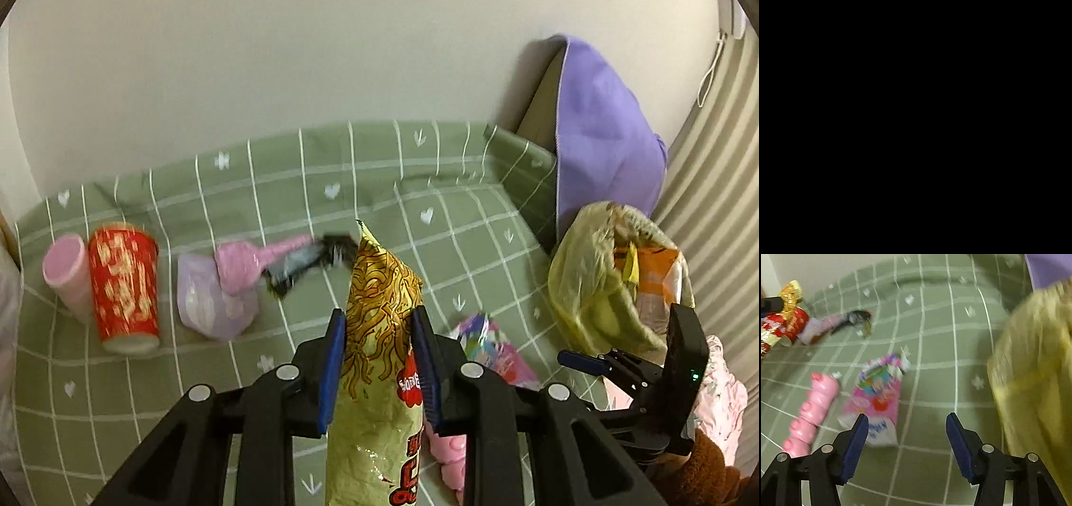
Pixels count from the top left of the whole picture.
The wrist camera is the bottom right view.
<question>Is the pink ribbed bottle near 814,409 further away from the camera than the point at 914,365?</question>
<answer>no</answer>
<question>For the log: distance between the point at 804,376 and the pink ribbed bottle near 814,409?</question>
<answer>10.6cm</answer>
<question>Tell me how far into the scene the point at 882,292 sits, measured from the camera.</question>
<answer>26.4cm</answer>
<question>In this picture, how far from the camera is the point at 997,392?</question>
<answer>12.6cm</answer>
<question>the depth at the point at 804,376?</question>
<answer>22.4cm</answer>
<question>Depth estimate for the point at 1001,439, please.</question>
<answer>13.5cm</answer>
